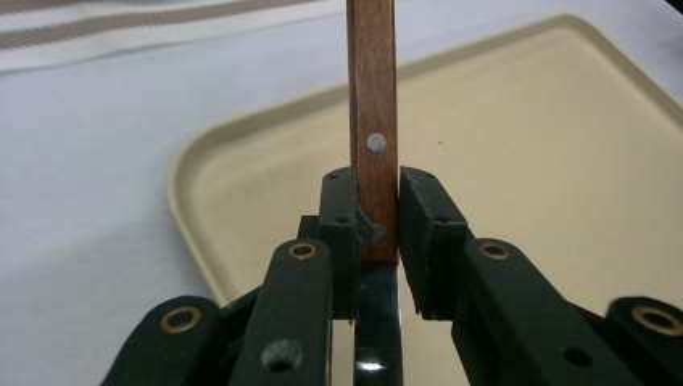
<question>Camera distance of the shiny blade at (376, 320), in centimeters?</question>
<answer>Around 9.2 cm.</answer>
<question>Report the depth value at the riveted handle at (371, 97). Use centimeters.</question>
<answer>It's roughly 10.3 cm from the lens.</answer>
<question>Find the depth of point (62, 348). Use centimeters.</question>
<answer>11.5 cm from the camera.</answer>
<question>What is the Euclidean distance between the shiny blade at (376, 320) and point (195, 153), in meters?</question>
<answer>0.104 m or so.</answer>
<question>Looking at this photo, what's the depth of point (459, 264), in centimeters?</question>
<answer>7.5 cm from the camera.</answer>
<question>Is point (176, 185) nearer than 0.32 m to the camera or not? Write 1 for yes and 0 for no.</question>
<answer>1</answer>
